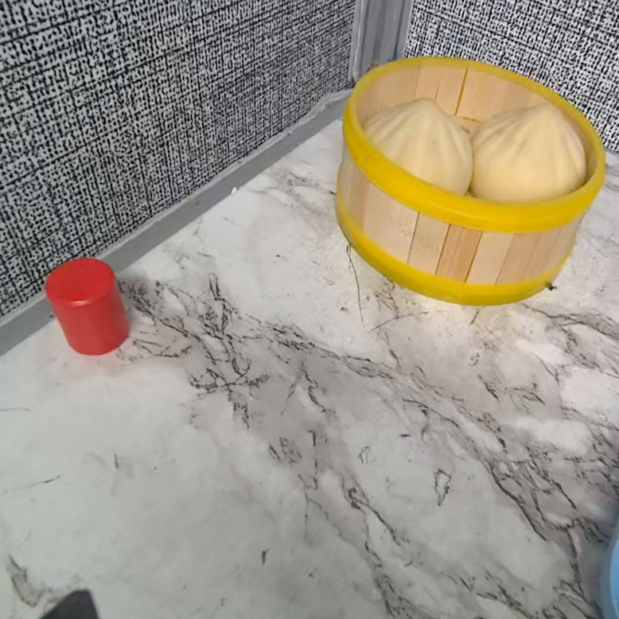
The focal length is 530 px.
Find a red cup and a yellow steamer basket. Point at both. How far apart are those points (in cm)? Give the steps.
Red cup: at (79, 286), depth ~ 24.7 cm
Yellow steamer basket: at (461, 249), depth ~ 29.5 cm
Offset in the image plane ~ 18.8 cm
Depth offset = 29.5 - 24.7 = 4.8 cm
Total distance = sqrt(offset in the image plane**2 + depth offset**2) = sqrt(18.8**2 + 4.8**2) = 19.4 cm
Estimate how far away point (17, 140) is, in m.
0.30
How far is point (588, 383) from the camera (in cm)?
29.6
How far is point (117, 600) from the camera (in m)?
0.20
